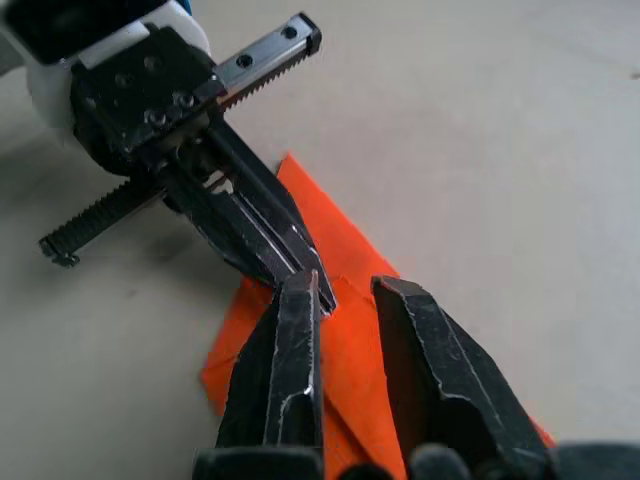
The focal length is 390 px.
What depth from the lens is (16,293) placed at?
17.1 centimetres

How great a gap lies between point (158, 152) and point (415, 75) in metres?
0.141

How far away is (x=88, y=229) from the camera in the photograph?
137mm

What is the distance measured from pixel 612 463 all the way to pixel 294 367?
0.139ft

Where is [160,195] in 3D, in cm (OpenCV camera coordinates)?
(-6.0, -1.6, 14.6)

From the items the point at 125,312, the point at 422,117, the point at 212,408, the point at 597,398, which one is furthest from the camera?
the point at 422,117

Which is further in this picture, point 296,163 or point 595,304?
point 296,163

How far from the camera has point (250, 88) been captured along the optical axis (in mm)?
139

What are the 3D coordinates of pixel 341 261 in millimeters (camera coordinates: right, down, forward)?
(8, 9, 151)

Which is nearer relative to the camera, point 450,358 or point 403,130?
point 450,358

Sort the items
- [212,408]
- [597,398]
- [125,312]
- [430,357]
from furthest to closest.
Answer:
[125,312] > [212,408] > [597,398] > [430,357]

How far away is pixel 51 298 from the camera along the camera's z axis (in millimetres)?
166

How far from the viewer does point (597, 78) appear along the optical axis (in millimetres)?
178

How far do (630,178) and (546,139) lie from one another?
0.112 feet

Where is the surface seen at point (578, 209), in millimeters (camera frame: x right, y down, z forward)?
(96, -10, 143)

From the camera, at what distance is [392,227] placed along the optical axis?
15.5 cm

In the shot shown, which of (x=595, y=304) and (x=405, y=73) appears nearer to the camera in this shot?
(x=595, y=304)

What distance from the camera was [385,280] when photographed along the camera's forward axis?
10.1 centimetres

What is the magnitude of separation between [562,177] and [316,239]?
0.100 metres

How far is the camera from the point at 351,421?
119 mm

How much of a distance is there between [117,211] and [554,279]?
0.154m

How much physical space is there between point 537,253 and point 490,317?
0.100 feet

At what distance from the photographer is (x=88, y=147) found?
0.136 meters
